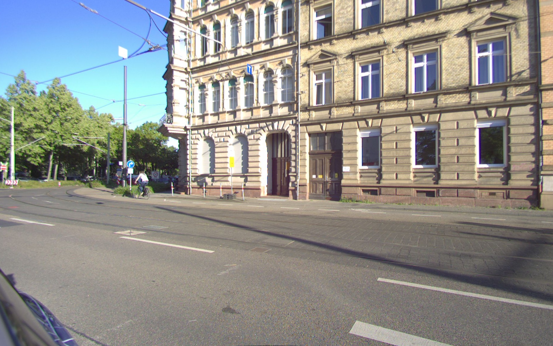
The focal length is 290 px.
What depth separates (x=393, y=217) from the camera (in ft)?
34.8

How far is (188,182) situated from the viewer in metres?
21.5

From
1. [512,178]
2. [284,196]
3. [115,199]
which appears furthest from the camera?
[115,199]

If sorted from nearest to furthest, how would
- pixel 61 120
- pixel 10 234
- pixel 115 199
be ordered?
pixel 10 234 → pixel 115 199 → pixel 61 120

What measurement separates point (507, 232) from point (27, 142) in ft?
191

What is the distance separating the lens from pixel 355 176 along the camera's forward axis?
15.5m

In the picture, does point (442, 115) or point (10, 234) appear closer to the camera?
point (10, 234)

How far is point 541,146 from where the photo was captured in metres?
12.0

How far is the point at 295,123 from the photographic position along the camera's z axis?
17.4 metres

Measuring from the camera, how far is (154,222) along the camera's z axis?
31.1 ft

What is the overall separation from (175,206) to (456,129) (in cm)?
1421

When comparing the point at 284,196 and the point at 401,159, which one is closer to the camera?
the point at 401,159

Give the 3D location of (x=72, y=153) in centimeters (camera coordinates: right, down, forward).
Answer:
(-3918, -350, 5647)

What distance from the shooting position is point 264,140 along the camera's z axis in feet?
61.7

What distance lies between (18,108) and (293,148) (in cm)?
4545

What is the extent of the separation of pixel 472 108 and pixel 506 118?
1.38 m

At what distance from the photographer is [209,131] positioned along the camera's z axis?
67.8ft

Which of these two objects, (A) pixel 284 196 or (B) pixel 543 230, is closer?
(B) pixel 543 230

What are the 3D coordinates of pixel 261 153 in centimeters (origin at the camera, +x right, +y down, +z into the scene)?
(-70, -118, 1861)

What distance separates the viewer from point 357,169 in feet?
51.0

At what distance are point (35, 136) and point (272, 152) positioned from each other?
140 ft

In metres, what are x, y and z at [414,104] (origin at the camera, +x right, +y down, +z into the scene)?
(7.09, -3.27, 14.33)

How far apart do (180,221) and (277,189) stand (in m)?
10.3
